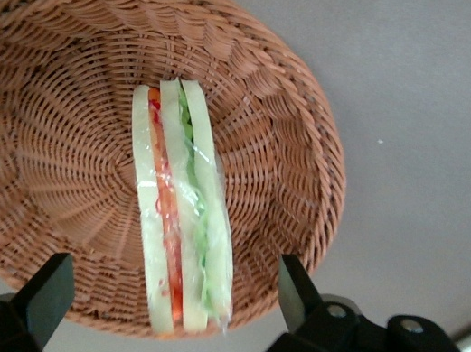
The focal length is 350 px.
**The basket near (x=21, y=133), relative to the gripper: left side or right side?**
The basket near (x=21, y=133)? left.

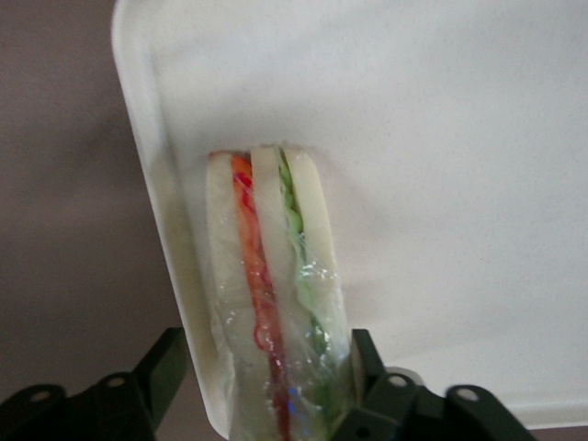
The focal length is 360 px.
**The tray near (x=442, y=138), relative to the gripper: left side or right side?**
The tray near (x=442, y=138)? right.

